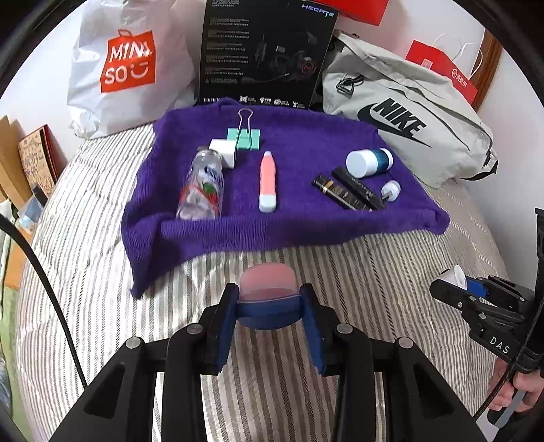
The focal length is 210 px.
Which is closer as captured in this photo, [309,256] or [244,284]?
[244,284]

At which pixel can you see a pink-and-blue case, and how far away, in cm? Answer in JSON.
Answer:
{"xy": [267, 289], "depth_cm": 11.1}

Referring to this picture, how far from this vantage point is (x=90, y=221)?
0.166m

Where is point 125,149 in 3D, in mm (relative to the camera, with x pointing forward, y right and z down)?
(232, -208, -127)

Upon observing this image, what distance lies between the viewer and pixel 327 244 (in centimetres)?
19.3

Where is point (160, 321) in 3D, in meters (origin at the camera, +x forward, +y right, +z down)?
(0.134, -0.082, 0.065)

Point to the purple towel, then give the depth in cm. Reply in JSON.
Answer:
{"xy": [306, 224], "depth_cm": 16.2}

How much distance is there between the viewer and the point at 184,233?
0.141 m

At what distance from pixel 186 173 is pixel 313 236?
149mm

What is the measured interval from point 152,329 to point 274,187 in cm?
16.8

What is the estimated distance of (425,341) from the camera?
0.490 feet

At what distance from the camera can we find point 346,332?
0.244 feet

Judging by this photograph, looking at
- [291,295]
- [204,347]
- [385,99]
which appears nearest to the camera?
[204,347]

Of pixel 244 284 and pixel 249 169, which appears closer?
pixel 244 284

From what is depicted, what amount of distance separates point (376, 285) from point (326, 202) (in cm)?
10.2

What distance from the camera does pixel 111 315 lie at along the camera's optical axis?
12.6 cm

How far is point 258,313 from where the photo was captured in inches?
4.05

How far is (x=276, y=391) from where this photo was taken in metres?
0.119

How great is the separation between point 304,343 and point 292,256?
7.6 centimetres
